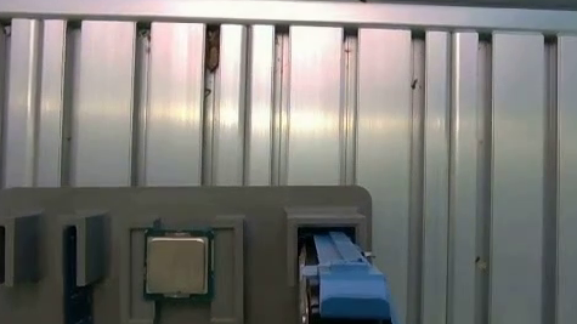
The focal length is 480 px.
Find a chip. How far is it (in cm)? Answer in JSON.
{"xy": [176, 265], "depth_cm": 25.3}
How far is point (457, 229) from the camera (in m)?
0.280
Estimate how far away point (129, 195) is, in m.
0.265
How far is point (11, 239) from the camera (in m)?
0.241
